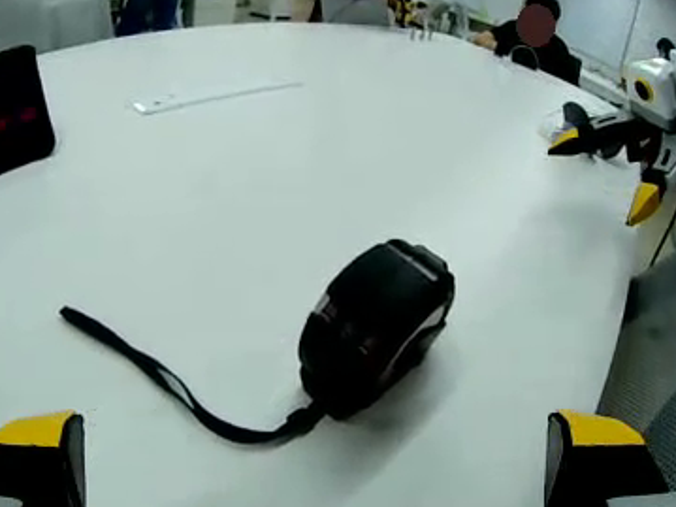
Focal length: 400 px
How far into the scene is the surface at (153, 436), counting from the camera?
About 7.1 in
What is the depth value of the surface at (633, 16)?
About 135.9 in
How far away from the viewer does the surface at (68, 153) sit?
About 14.9 in
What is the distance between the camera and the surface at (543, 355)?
About 10.7 in
